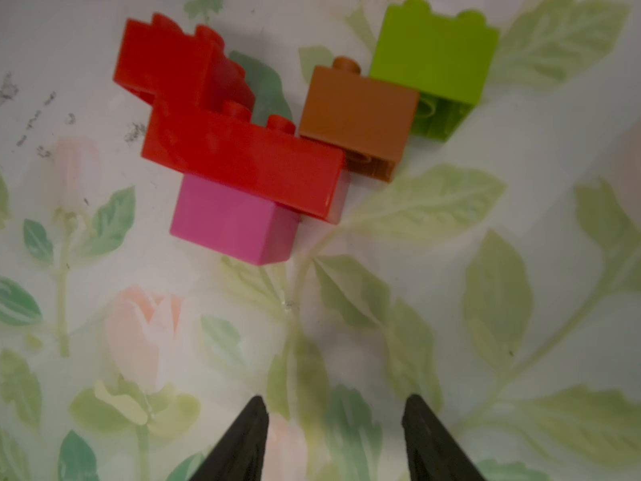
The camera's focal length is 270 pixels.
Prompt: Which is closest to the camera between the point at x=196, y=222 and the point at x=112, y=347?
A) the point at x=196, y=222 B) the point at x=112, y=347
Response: A

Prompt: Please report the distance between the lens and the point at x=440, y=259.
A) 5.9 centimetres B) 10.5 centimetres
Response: B

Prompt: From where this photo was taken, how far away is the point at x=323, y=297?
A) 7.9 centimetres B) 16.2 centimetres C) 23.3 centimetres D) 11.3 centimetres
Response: D

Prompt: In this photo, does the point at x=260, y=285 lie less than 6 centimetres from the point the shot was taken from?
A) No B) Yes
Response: A

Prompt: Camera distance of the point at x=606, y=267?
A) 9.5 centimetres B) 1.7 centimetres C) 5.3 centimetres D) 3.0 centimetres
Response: A

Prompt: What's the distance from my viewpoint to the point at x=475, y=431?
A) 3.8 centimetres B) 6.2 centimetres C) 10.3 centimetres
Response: C

